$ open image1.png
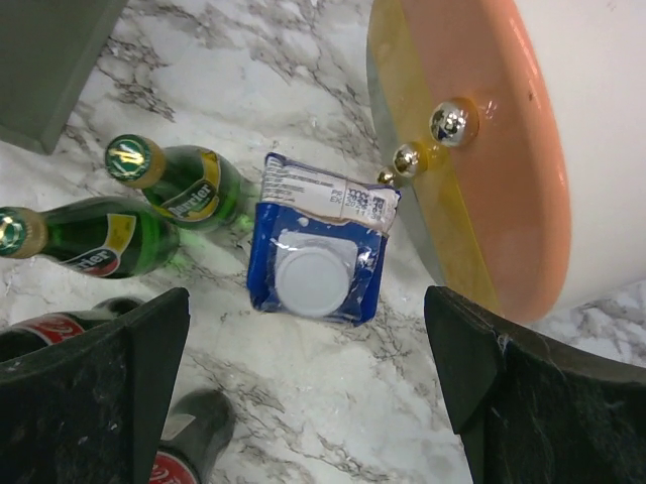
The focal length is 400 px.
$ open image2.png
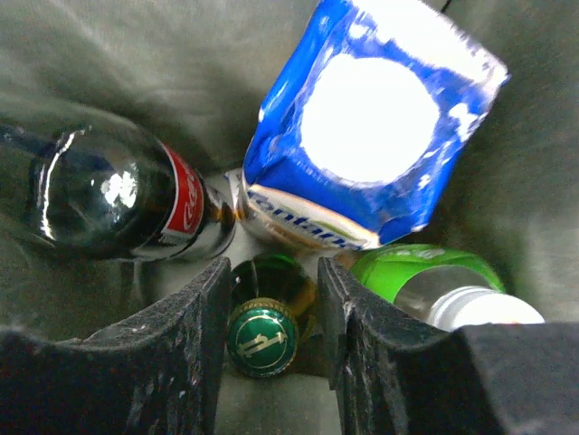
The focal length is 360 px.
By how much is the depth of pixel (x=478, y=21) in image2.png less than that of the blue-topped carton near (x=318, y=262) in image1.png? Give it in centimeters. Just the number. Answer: 3.5
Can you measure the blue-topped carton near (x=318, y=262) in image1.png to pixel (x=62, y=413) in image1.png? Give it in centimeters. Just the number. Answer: 9.6
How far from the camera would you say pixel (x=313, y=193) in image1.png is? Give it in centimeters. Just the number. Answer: 16.0
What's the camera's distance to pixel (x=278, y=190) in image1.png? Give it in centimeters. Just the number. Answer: 16.0
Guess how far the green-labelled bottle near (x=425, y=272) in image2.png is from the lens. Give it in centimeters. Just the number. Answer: 13.9
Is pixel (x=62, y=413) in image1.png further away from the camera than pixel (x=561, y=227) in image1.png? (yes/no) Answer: no
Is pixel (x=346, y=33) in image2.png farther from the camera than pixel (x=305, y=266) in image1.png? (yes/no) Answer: no
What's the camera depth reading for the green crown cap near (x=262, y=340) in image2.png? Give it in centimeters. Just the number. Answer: 15.6
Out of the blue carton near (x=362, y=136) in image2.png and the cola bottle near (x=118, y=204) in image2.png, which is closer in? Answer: blue carton
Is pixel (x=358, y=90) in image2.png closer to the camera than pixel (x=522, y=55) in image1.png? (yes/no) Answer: yes
